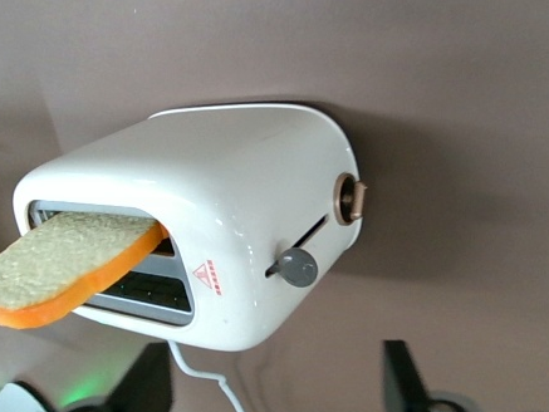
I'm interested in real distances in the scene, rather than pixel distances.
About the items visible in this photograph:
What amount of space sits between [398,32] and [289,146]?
112 mm

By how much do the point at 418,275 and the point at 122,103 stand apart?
33.6 centimetres

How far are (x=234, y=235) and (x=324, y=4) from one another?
0.189 meters

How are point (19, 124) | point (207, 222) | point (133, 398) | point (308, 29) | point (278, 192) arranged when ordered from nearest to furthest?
point (133, 398) → point (207, 222) → point (278, 192) → point (308, 29) → point (19, 124)

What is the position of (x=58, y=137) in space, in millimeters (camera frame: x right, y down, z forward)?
(-253, -81, 582)

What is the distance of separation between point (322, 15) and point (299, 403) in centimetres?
42.3

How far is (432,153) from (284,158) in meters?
0.117

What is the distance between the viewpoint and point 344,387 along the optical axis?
20.14 inches

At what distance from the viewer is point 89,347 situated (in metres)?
0.770

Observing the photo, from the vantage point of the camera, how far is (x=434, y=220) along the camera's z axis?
0.376 metres

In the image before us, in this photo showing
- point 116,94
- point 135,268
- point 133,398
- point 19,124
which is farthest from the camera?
point 19,124

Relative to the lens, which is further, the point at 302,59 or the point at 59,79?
the point at 59,79

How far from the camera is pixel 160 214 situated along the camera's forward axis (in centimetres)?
28.7

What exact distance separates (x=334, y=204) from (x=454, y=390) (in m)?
0.228

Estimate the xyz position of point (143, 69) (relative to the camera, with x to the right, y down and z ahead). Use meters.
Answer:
(-0.124, -0.131, 0.465)

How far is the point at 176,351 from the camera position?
0.632 metres

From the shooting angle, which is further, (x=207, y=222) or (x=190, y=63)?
(x=190, y=63)

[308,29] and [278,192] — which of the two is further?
[308,29]

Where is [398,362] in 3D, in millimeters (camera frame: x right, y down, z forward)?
(37, 46, 144)

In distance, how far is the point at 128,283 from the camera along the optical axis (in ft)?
1.220

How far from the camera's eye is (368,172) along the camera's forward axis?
38.8cm

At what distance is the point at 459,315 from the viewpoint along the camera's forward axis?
0.401 meters

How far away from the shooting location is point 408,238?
0.395m
